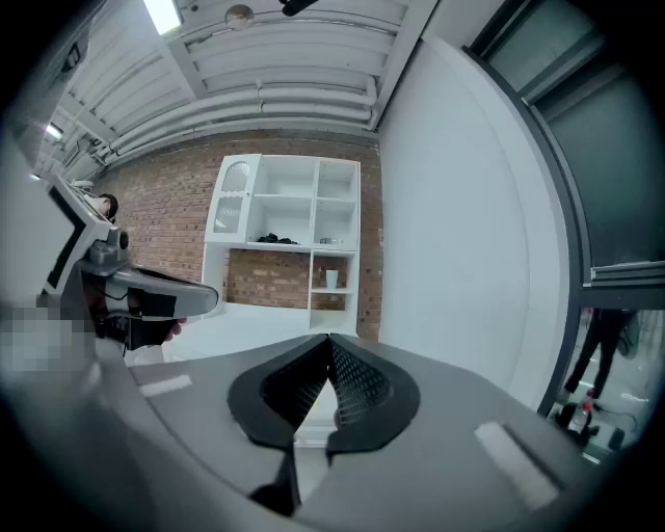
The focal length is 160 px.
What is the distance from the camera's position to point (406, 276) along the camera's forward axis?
3.163 ft

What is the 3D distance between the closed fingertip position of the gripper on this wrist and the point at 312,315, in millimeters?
1079

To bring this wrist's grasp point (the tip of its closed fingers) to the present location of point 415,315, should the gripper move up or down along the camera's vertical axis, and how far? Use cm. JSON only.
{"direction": "down", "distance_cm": 26.4}

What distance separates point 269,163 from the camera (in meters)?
1.006

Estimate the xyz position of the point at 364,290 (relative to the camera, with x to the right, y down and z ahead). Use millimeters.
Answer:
(252, 238, 1284)

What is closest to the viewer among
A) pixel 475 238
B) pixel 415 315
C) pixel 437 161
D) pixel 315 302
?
pixel 475 238

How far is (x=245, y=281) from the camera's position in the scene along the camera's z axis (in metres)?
1.158

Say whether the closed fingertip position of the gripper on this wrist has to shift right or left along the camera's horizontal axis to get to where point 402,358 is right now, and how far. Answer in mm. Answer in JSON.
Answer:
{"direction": "right", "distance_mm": 45}

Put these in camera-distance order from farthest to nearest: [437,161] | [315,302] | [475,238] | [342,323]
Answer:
[315,302] > [342,323] > [437,161] > [475,238]

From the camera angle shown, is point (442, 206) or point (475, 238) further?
point (442, 206)

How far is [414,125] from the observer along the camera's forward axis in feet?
2.664

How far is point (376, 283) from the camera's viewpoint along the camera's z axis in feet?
4.274

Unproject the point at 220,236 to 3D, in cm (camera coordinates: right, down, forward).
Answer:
(-70.7, -16.0, 85.2)

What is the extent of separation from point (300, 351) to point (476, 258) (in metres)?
0.703

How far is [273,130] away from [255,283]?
1537 millimetres

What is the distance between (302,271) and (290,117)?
4.744ft

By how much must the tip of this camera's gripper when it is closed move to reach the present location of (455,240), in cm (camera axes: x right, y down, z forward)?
(54.8, -14.8, 48.8)

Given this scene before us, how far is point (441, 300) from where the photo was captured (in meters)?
0.659

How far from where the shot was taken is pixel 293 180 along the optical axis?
119.1cm

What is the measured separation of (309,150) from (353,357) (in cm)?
169.4

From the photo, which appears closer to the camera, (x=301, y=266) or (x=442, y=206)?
(x=442, y=206)

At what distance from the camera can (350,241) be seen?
3.498ft

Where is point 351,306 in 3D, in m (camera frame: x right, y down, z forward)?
(0.111, 0.276, 0.958)

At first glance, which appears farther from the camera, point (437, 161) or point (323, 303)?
point (323, 303)

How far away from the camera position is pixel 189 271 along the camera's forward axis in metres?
1.080

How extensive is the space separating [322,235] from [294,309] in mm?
596

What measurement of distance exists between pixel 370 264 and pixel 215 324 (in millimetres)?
1206
